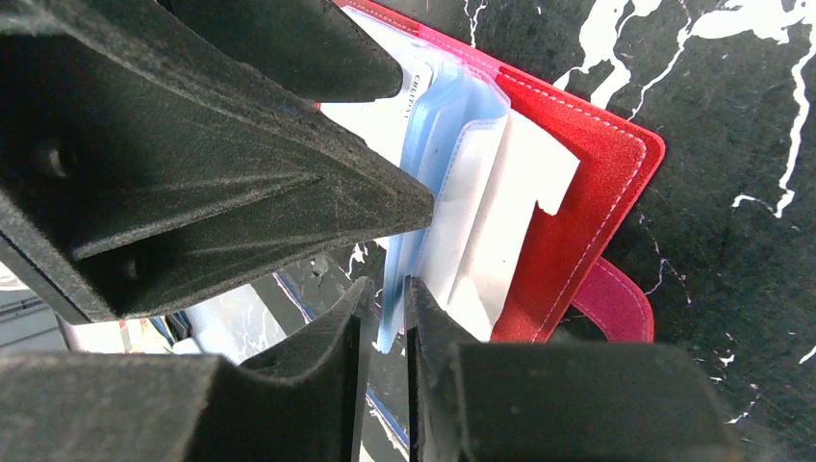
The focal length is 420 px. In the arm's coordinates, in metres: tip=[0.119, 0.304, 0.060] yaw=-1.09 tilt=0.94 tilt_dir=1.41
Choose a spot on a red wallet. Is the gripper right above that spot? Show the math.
Red wallet: pixel (562, 276)
Where the gripper would land: (386, 284)
Gap right in the picture ≈ 0.043 m
Gap up in the picture ≈ 0.003 m
Picture right, in the arm's axes = (cos(yaw), sin(yaw)) = (cos(-1.09), sin(-1.09)) = (0.462, -0.887)
Picture up, in the arm's axes = (-sin(yaw), cos(yaw)) = (0.887, 0.462)
Move = gap right × picture right + gap up × picture up = 0.043 × (0.462, -0.887) + 0.003 × (0.887, 0.462) = (0.023, -0.037) m
Target = tip + move = (0.119, 0.304) + (0.023, -0.037) = (0.142, 0.267) m
Distance to move = √(0.023² + (-0.037)²) = 0.044 m
Lined up (within 0.02 m)? 0.044 ≥ 0.02, so no
